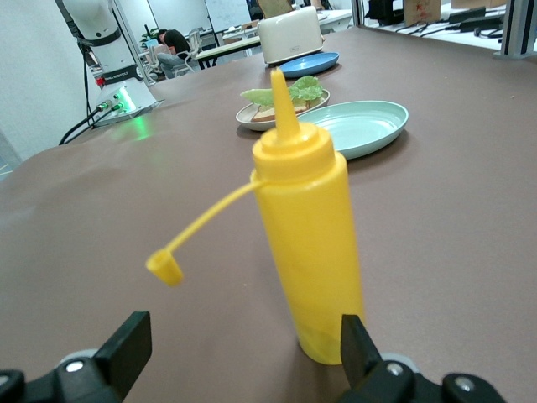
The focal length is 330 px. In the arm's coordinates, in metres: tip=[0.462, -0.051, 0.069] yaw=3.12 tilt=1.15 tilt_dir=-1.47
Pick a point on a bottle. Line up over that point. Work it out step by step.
Bottle: at (299, 178)
Spot straight below the gripper: (284, 395)
Offset right in the picture: about 0.042 m
Offset up in the picture: about 0.017 m
Picture right, in the arm's axes = (cos(yaw), sin(yaw)) = (cos(3.12), sin(3.12)) = (-1.000, 0.022)
Picture up, in the arm's axes = (-sin(yaw), cos(yaw)) = (-0.022, -1.000)
Move = offset right * picture right + offset up * picture up = 0.042 * (-1.000, 0.022) + 0.017 * (-0.022, -1.000) = (-0.042, -0.016) m
Target = tip + move = (0.462, -0.051) + (-0.042, -0.016) = (0.420, -0.067) m
Distance to move = sqrt((-0.042)^2 + (-0.016)^2) = 0.045 m
Already lined up (within 0.02 m)? 0.045 >= 0.02, so no
